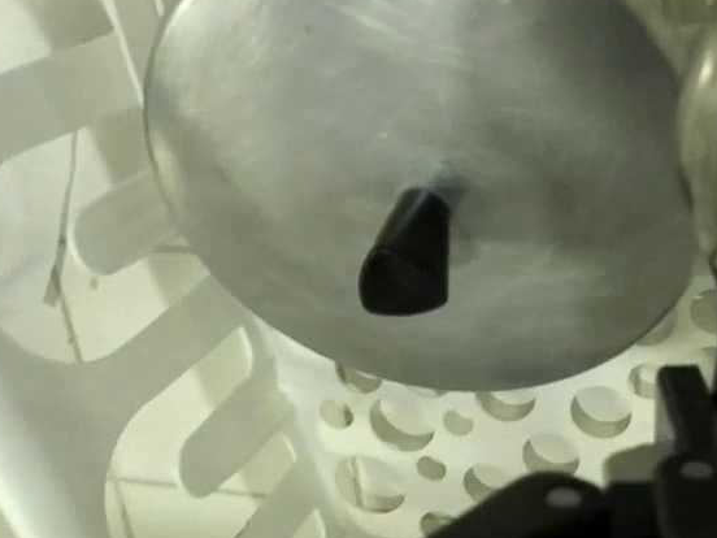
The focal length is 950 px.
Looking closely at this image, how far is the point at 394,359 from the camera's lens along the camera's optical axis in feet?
0.980

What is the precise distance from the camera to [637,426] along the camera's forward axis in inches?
12.90

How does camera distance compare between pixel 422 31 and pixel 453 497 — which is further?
pixel 453 497

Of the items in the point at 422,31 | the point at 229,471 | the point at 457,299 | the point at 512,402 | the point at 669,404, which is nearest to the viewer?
the point at 669,404

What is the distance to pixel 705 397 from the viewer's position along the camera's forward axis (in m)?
0.144

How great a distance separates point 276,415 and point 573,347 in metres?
0.142

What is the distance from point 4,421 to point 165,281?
0.279ft

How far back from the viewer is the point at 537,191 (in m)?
0.251

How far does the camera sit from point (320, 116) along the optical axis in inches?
9.99

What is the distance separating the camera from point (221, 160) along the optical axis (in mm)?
272

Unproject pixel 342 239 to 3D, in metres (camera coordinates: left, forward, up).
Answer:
(0.004, 0.277, 0.008)

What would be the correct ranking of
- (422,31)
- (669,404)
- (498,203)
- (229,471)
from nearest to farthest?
(669,404)
(422,31)
(498,203)
(229,471)

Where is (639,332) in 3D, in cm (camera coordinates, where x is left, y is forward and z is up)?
(-8.1, 26.6, -1.8)

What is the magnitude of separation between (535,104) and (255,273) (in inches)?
4.05

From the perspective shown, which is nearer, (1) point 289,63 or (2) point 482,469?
(1) point 289,63

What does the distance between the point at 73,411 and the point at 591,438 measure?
6.73 inches

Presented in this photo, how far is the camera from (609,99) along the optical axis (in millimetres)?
230

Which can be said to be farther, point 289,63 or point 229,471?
point 229,471

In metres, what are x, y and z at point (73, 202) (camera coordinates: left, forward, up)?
(0.101, 0.376, 0.024)

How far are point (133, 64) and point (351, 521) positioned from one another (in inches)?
7.65

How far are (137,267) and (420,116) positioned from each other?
0.551 ft

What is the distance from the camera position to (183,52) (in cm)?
25.6

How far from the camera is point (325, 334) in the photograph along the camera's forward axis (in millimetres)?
301
